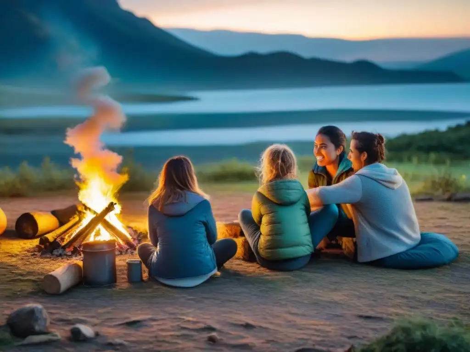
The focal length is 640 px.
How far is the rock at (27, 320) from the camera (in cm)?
433.6
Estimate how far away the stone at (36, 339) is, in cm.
421.1
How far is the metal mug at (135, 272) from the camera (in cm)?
562.1
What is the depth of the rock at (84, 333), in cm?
421.9
